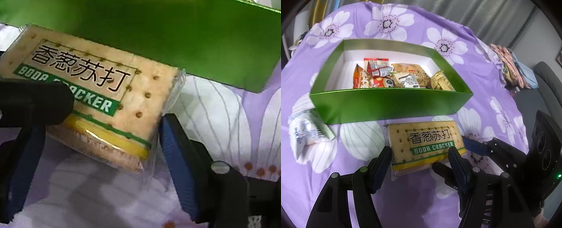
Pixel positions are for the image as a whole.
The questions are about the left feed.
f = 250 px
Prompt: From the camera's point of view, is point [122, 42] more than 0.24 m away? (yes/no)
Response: No

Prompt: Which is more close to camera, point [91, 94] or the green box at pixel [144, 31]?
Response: Point [91, 94]

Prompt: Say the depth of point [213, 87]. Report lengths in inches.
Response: 6.9 in

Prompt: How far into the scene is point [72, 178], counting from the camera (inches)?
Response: 5.4 in

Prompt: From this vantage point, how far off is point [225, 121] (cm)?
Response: 16.0 cm

